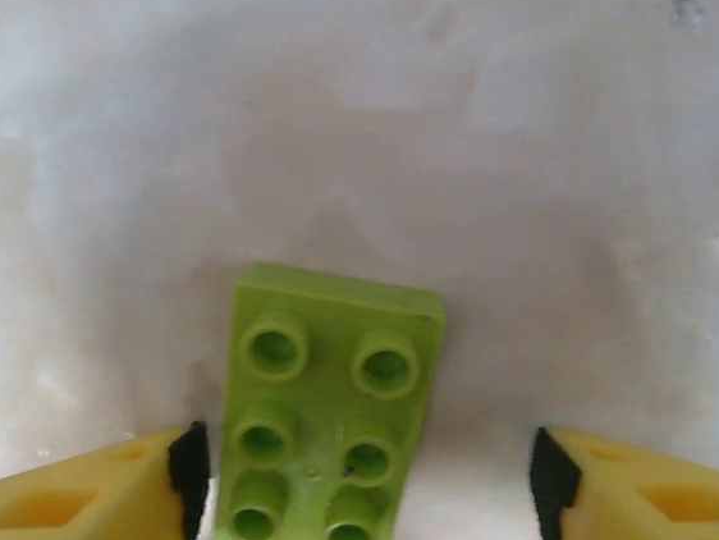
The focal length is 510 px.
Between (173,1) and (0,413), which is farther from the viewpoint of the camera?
(0,413)

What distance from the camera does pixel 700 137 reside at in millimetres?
72

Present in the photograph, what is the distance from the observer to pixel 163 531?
7.4 centimetres

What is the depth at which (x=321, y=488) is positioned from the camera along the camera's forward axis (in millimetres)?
87

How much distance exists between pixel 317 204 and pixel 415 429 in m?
0.040

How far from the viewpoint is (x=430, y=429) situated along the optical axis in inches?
3.56

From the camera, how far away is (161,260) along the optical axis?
0.082 metres

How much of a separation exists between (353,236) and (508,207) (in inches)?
0.95

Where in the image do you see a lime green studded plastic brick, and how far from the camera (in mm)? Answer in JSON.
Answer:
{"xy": [328, 412], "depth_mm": 81}

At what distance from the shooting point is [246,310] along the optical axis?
0.076 m

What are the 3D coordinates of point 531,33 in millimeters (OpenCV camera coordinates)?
(24, -33, 68)

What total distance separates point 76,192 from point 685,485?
0.324ft

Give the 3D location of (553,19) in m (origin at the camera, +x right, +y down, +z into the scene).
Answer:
(0.026, -0.034, 0.067)

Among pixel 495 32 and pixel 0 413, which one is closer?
pixel 495 32

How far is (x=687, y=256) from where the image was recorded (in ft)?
0.255

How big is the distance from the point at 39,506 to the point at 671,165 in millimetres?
102

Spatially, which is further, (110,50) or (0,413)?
(0,413)

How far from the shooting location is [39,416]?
93mm
